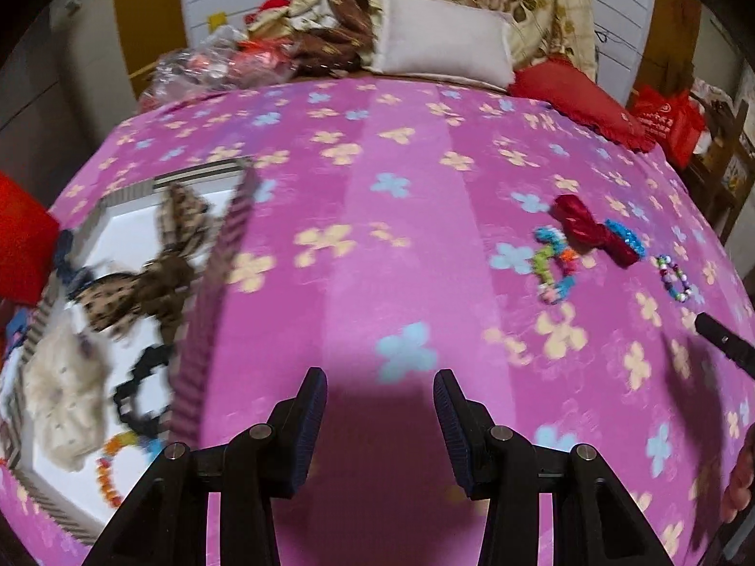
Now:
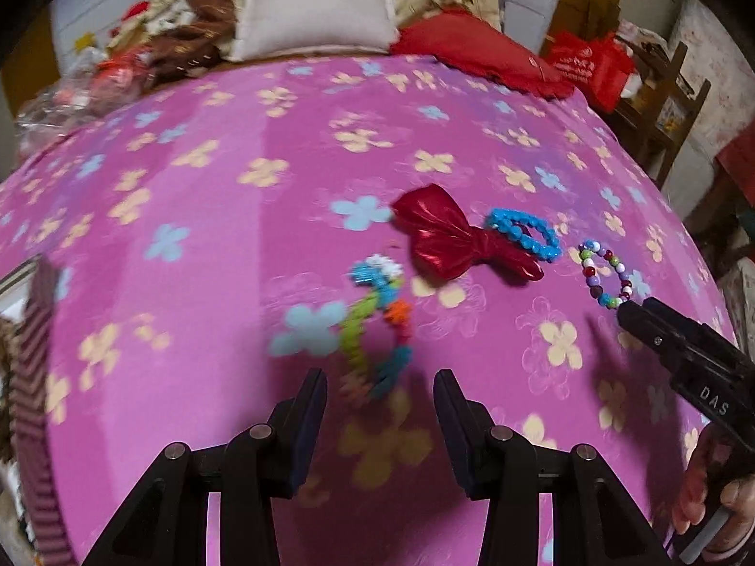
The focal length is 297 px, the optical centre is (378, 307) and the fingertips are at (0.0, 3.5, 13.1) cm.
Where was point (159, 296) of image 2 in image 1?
[392, 215]
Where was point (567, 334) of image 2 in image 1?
[651, 304]
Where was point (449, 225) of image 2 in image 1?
[588, 219]
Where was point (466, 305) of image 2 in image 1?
[596, 268]
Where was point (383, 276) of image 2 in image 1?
[556, 236]
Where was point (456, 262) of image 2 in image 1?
[594, 239]
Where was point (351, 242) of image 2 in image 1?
[528, 217]
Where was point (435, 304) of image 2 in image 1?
[580, 263]
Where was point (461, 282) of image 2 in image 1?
[592, 255]
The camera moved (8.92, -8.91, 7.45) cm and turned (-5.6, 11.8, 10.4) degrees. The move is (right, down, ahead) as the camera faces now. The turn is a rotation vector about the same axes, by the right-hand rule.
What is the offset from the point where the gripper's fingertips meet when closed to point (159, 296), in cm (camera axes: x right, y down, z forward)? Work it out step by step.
In image 1: (392, 215)
Lens distortion: too large to triangulate
Estimated depth ≈ 15.3 cm
Right of the camera ≈ -14.1 cm
Down from the camera ≈ -0.7 cm
Offset = (right, down, depth) − fingertips = (-14.1, -0.7, 15.3) − (0.0, 3.5, 13.1) = (-14.1, -4.2, 2.2) cm
Would closing now pinch that exact spot? no
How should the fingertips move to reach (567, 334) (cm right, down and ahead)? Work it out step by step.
In image 1: (651, 304)
Lens distortion: too large to triangulate
Estimated depth ≈ 17.6 cm
Right of the camera ≈ 13.1 cm
Down from the camera ≈ 1.9 cm
Offset = (right, down, depth) − fingertips = (13.1, 1.9, 17.6) − (0.0, 3.5, 13.1) = (13.1, -1.6, 4.5) cm
Would closing now pinch that exact spot? no
